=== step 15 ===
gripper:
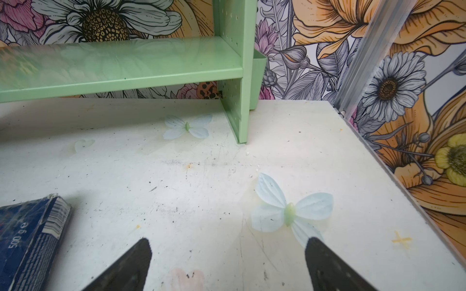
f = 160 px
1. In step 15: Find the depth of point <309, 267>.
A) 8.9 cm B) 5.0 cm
A
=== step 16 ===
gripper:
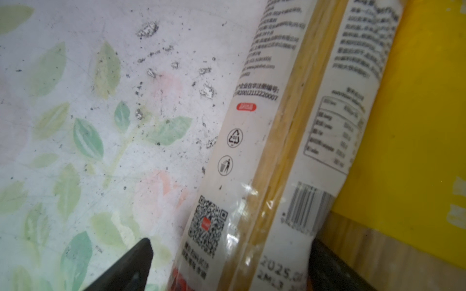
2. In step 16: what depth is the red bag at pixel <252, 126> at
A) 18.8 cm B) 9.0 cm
B
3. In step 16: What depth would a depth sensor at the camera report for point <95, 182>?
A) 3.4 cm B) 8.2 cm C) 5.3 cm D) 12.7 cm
D
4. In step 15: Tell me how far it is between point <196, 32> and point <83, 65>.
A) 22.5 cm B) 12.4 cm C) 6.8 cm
A
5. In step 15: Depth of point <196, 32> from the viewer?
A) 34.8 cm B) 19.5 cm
A
